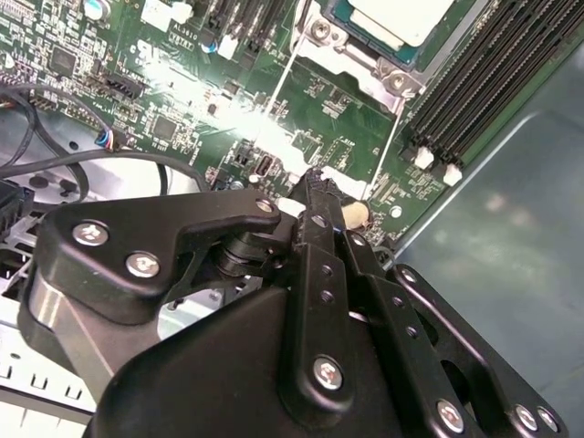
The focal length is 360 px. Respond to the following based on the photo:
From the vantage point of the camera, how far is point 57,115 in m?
0.212

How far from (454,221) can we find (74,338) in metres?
0.210

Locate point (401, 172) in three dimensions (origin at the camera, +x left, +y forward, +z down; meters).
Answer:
(-0.066, 0.215, -0.027)

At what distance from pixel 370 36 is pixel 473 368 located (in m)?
0.147

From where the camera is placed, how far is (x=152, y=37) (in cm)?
17.8

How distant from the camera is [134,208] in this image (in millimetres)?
82

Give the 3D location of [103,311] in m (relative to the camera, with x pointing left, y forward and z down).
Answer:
(0.034, 0.066, 0.017)

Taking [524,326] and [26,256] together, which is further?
[524,326]

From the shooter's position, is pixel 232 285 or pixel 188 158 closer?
pixel 232 285

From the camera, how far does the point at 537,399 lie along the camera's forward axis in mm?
88

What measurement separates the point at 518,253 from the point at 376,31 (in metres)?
0.172

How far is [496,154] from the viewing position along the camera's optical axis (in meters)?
0.198

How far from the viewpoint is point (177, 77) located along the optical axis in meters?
0.188

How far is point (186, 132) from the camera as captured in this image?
0.205 metres

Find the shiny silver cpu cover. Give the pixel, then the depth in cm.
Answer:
[361, 57], 17.5 cm

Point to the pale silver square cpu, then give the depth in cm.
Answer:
[402, 16], 16.4 cm

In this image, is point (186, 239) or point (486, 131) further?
point (486, 131)

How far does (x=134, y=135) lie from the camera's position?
207mm

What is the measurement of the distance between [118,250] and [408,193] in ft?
0.617
